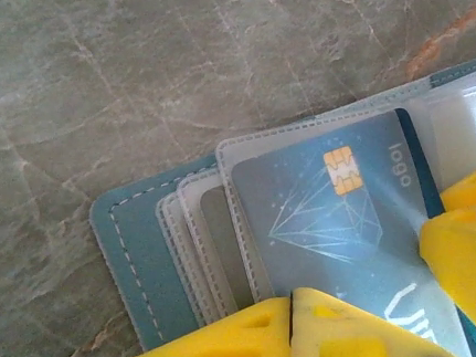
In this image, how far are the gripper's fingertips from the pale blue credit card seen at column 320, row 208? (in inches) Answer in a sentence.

From the fingertips, the distance to the pale blue credit card seen at column 320, row 208 comes to 1.0 inches.

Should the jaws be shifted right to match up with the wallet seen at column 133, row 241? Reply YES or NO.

NO.

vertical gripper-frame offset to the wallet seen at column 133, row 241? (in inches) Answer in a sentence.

The gripper's vertical error to the wallet seen at column 133, row 241, expressed in its own frame, is 0.6 inches up.

